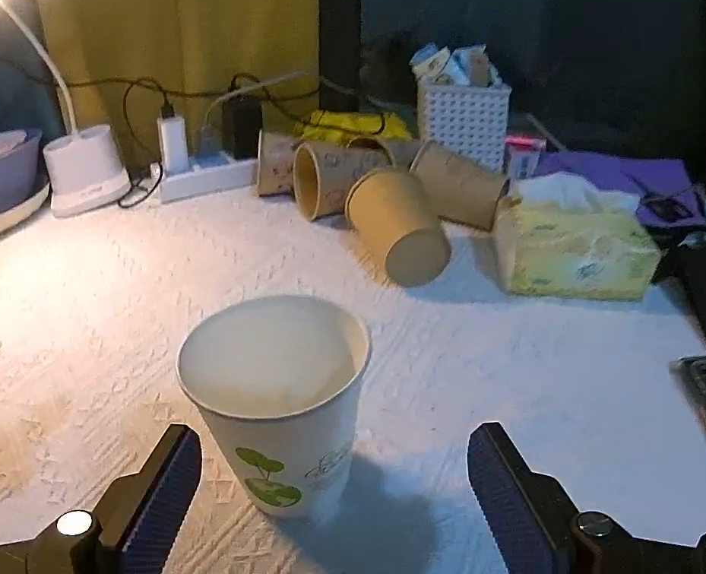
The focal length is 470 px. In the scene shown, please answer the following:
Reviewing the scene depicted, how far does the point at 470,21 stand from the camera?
602 millimetres

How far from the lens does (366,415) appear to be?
0.248m

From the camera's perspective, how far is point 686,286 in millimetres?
312

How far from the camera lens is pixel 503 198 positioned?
38.3 centimetres

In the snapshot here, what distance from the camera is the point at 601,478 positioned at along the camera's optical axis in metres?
0.204

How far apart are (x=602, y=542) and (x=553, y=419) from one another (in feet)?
0.628

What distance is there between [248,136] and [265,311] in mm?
377

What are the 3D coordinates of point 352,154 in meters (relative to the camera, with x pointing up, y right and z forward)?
(0.124, 0.000, 0.429)

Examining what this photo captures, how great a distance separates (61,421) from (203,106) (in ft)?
1.339

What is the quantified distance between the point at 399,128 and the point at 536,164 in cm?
16.5

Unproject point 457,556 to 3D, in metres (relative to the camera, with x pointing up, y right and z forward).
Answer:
(-0.118, 0.047, 0.177)

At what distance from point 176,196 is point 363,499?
405mm

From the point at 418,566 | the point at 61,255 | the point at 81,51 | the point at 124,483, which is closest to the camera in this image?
the point at 124,483

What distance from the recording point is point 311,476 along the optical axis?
6.77 inches

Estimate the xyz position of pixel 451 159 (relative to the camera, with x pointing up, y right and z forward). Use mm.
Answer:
(118, 91, 415)

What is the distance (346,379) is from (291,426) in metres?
0.047

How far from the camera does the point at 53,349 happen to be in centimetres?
28.2

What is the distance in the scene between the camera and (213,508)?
0.641ft

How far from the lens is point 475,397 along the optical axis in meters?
0.257

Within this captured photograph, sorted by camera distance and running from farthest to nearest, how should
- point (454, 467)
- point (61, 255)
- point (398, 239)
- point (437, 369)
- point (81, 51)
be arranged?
point (81, 51), point (61, 255), point (398, 239), point (437, 369), point (454, 467)

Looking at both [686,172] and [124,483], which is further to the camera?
[686,172]

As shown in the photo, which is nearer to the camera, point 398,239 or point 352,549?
point 352,549
